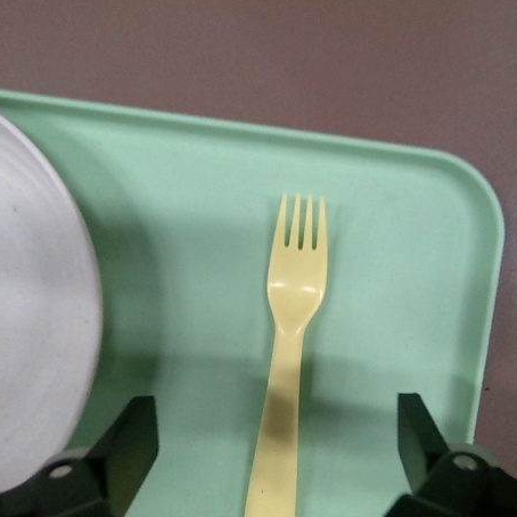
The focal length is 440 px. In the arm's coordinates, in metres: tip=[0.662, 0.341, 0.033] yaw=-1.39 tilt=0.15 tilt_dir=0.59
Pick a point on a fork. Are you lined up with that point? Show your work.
Fork: at (290, 346)
Going straight down, the gripper lands at: (284, 387)
Error right in the picture: about 0.003 m
Error up in the picture: about 0.017 m
Picture right, in the arm's axes = (cos(yaw), sin(yaw)) = (cos(-1.39), sin(-1.39)) = (0.180, -0.984)
Picture up, in the arm's axes = (-sin(yaw), cos(yaw)) = (0.984, 0.180)
Move = error right * picture right + error up * picture up = 0.003 * (0.180, -0.984) + 0.017 * (0.984, 0.180) = (0.017, 0.000) m
Goal = tip + move = (0.662, 0.341) + (0.017, 0.000) = (0.679, 0.341) m
Length of the move = sqrt(0.017^2 + 0.000^2) = 0.017 m
Lined up (within 0.02 m)? 0.017 < 0.02, so yes
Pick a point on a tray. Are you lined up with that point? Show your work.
Tray: at (418, 267)
Going straight down, the gripper lands at: (284, 387)
Error right in the picture: about 0.059 m
Error up in the picture: about 0.049 m
Picture right, in the arm's axes = (cos(yaw), sin(yaw)) = (cos(-1.39), sin(-1.39)) = (0.180, -0.984)
Picture up, in the arm's axes = (-sin(yaw), cos(yaw)) = (0.984, 0.180)
Move = error right * picture right + error up * picture up = 0.059 * (0.180, -0.984) + 0.049 * (0.984, 0.180) = (0.059, -0.049) m
Goal = tip + move = (0.662, 0.341) + (0.059, -0.049) = (0.721, 0.292) m
Length of the move = sqrt(0.059^2 + (-0.049)^2) = 0.077 m
Lined up (within 0.02 m)? 0.077 >= 0.02, so no
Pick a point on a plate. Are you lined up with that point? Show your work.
Plate: at (3, 301)
Going straight down, the gripper lands at: (284, 387)
Error right in the picture: about -0.119 m
Error up in the picture: about 0.037 m
Picture right, in the arm's axes = (cos(yaw), sin(yaw)) = (cos(-1.39), sin(-1.39)) = (0.180, -0.984)
Picture up, in the arm's axes = (-sin(yaw), cos(yaw)) = (0.984, 0.180)
Move = error right * picture right + error up * picture up = -0.119 * (0.180, -0.984) + 0.037 * (0.984, 0.180) = (0.015, 0.124) m
Goal = tip + move = (0.662, 0.341) + (0.015, 0.124) = (0.677, 0.465) m
Length of the move = sqrt(0.015^2 + 0.124^2) = 0.125 m
Lined up (within 0.02 m)? 0.125 >= 0.02, so no
